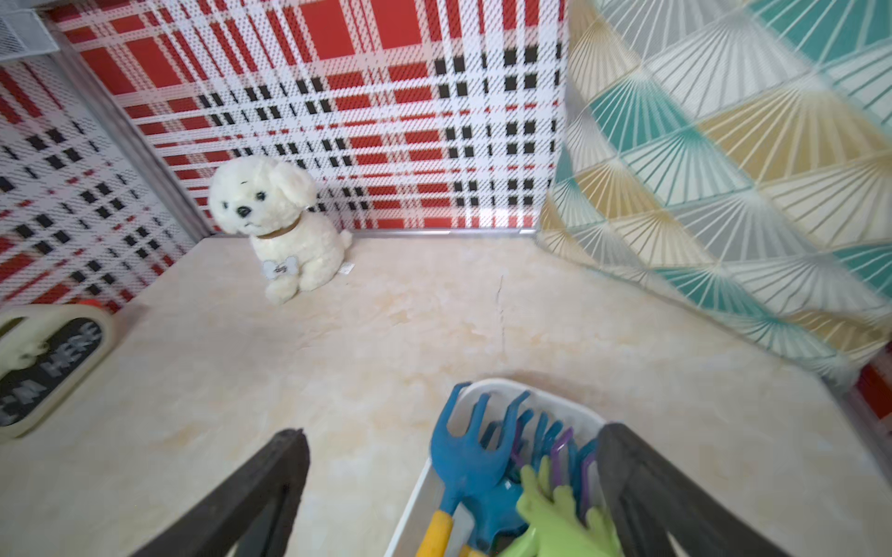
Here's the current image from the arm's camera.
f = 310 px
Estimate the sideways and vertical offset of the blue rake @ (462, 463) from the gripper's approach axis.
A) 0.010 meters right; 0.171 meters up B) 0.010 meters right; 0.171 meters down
B) 0.010 meters right; 0.171 meters down
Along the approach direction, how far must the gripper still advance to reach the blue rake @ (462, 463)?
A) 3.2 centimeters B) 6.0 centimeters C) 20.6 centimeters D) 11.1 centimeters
D) 11.1 centimeters
